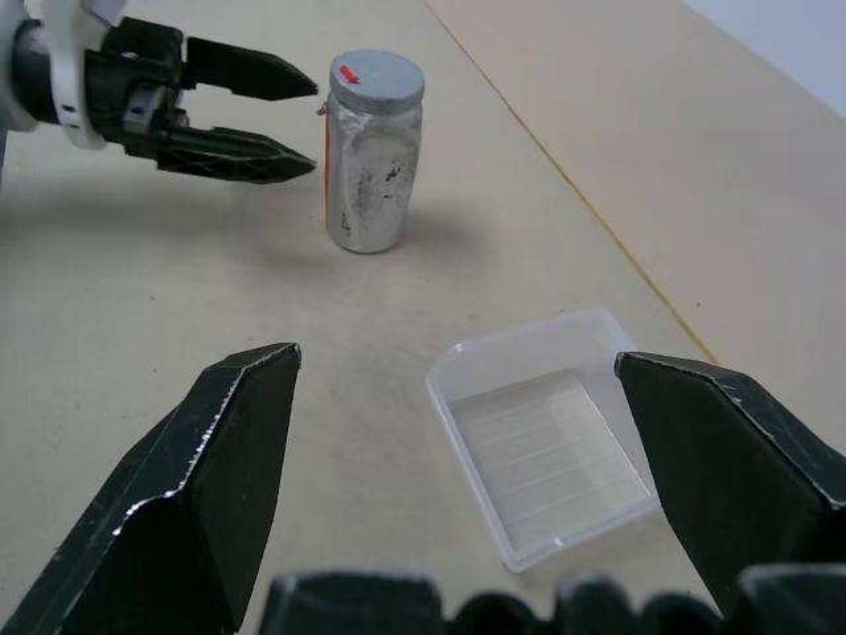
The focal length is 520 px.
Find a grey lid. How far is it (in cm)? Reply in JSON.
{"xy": [391, 82], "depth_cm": 26.0}
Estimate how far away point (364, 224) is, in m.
0.307
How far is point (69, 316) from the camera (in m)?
0.267
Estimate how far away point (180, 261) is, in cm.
30.0
